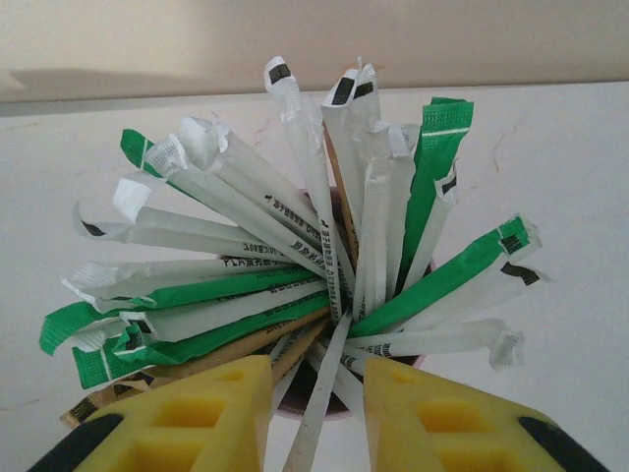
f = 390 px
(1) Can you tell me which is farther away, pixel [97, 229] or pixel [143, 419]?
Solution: Pixel [97, 229]
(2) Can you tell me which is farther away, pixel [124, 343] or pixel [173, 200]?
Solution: Pixel [173, 200]
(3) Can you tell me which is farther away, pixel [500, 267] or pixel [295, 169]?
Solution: Pixel [295, 169]
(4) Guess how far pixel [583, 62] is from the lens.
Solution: 34.3 centimetres
